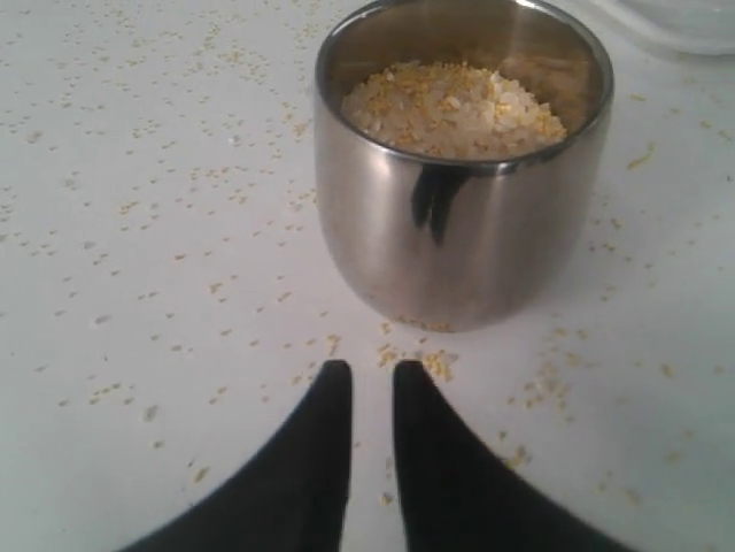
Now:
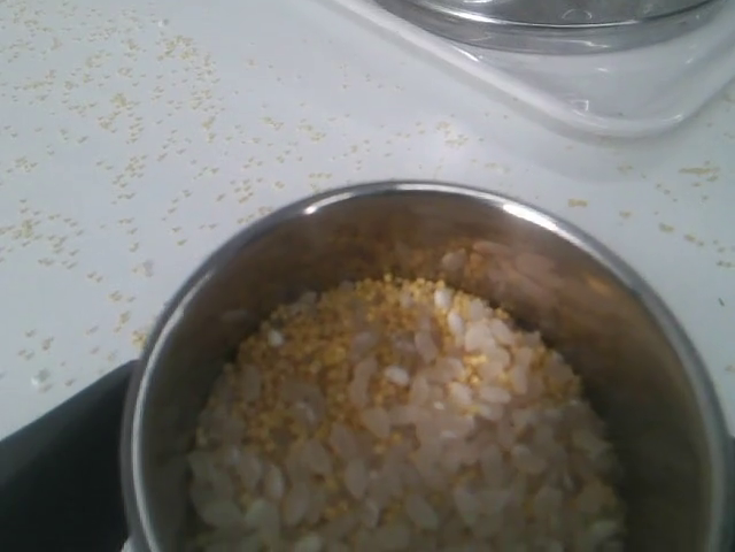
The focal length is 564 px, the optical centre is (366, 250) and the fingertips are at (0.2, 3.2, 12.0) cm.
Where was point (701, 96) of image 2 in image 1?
out of view
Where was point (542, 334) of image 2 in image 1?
[551, 107]
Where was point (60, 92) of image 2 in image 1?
out of view
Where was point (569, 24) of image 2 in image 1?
out of view
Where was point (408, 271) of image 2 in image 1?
[478, 64]
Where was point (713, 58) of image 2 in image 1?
out of view
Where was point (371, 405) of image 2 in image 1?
[435, 109]
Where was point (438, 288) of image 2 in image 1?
[493, 73]
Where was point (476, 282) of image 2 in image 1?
[520, 77]
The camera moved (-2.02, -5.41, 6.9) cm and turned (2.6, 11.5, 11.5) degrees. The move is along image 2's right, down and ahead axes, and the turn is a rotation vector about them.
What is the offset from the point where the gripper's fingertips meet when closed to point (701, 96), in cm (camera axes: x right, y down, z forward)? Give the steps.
Match in image 1: out of view, so can't triangulate
Estimated depth ≈ 20.9 cm
Right of the camera ≈ 12.3 cm
Down from the camera ≈ -5.6 cm
From the fingertips = (right, down, depth) − fingertips = (12.3, -5.6, 20.9) − (0.2, 3.2, 12.0) = (12.1, -8.8, 8.9) cm
Between the fingers? no
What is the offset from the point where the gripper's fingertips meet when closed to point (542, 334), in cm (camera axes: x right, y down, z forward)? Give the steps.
Match in image 1: (551, 107)
Lens distortion: small
With the camera's turn undone = (551, 107) rotated by (-2.6, -11.5, -11.5) degrees = (404, 118)
Disparity in y = 118 − 334 = -216 px
Pixels from centre = 118 − 250 = -132 px
Depth = (focal length × move down − pixels from centre × move ahead) / disparity = (564 × (-5.41) − (-132) × 6.9) / (-216) = (-3051.24 − (-910.8)) / (-216) = -2140.44 / (-216) = 9.9 cm
Right of the camera = (x − centre x) × depth / focal length = (542 − 366) × 9.9 / 564 = 3.1 cm
Down from the camera = (y − centre y) × depth / focal length = (334 − 250) × 9.9 / 564 = 1.5 cm
From the fingertips = (right, down, depth) − fingertips = (3.1, 1.5, 9.9) − (0.2, 3.2, 12.0) = (2.9, -1.7, -2.1) cm
Between the fingers? no
